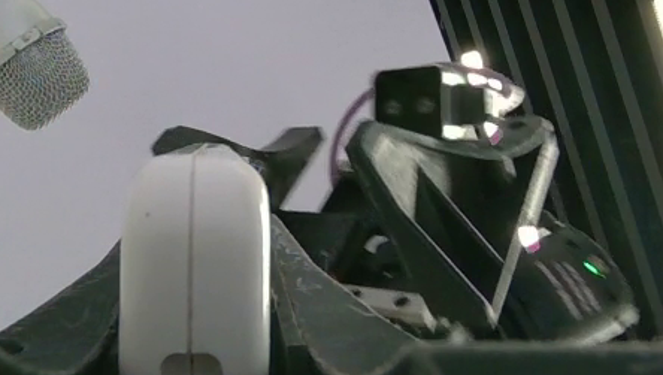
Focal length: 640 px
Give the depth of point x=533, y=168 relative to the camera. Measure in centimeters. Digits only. 26.4
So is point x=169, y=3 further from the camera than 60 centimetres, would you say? Yes.
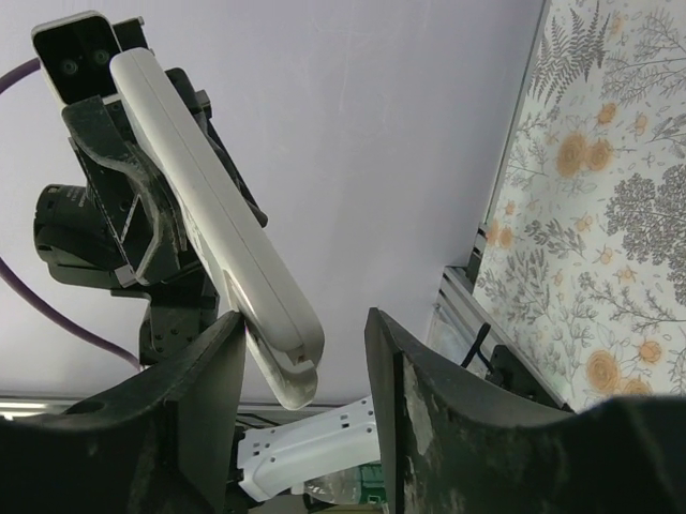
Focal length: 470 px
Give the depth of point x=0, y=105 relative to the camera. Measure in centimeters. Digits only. 57.6
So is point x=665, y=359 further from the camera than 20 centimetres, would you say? Yes.
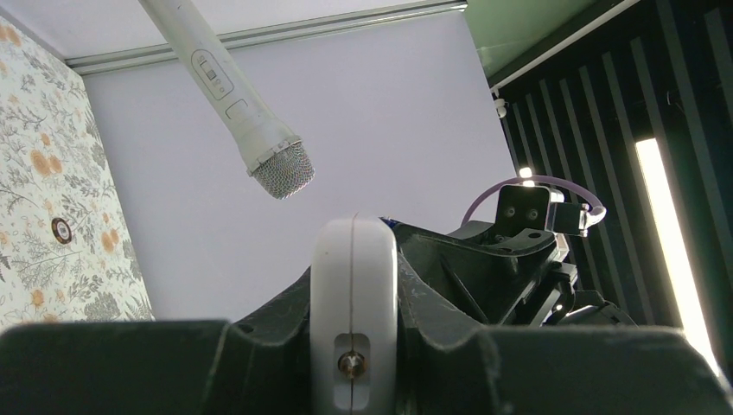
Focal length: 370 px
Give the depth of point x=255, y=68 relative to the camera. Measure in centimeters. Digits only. 87.3
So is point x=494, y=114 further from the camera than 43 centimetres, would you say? Yes.
